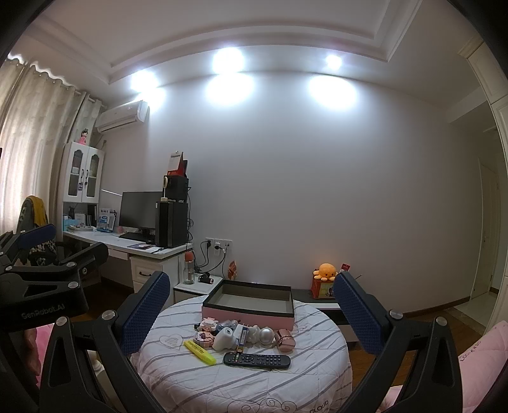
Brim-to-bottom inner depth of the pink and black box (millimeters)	51
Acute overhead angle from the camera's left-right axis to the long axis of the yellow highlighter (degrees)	36
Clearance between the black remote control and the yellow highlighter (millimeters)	22
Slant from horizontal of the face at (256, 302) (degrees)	2
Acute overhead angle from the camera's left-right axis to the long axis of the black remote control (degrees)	3
